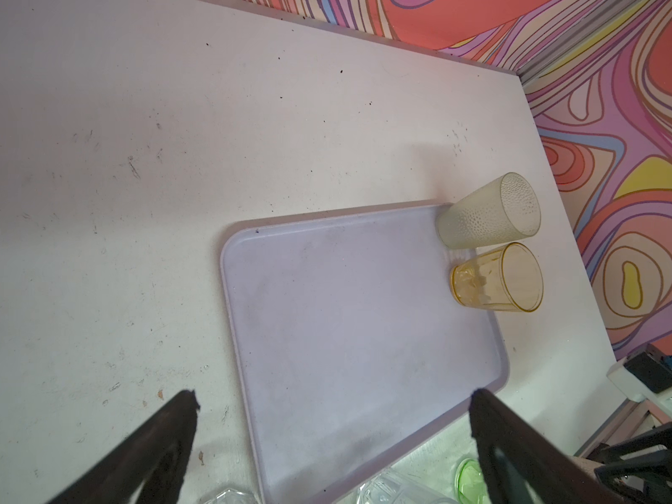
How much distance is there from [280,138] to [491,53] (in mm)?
571

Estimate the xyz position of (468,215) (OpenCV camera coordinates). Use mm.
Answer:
(178, -46, 381)

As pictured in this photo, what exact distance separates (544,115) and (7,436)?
100.5 cm

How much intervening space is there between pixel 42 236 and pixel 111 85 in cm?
15.2

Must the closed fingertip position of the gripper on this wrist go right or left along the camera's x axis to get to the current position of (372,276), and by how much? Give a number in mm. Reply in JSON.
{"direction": "right", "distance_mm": 49}

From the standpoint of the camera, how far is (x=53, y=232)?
0.234 meters

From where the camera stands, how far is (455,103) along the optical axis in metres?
0.534

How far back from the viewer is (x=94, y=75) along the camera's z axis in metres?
0.271

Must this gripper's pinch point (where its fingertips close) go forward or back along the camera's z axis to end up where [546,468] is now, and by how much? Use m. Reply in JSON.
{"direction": "back", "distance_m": 0.033}

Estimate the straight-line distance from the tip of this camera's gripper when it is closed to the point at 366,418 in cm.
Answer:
26.4

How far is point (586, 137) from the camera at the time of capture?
2.090ft

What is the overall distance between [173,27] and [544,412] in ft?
2.401

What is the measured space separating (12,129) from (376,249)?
0.373 metres

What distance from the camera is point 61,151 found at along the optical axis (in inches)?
9.75

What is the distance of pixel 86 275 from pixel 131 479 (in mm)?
240

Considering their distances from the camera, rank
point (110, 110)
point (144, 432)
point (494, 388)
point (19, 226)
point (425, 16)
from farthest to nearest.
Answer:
point (425, 16) > point (494, 388) > point (110, 110) > point (19, 226) > point (144, 432)

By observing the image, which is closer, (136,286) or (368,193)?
(136,286)

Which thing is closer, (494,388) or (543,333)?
(494,388)

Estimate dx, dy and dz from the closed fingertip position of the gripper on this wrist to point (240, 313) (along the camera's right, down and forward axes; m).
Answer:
(-0.095, 0.009, 0.190)

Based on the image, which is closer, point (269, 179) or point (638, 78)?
point (269, 179)

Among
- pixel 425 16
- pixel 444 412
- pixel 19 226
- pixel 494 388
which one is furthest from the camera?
pixel 425 16

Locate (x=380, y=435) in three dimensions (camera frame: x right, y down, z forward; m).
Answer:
(0.051, 0.196, 0.327)

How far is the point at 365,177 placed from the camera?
15.67 inches

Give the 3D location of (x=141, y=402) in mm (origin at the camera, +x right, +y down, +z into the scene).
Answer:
(-166, 120, 238)

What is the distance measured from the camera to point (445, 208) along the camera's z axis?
0.456 metres

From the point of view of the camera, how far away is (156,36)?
30.5 cm

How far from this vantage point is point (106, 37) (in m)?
0.283
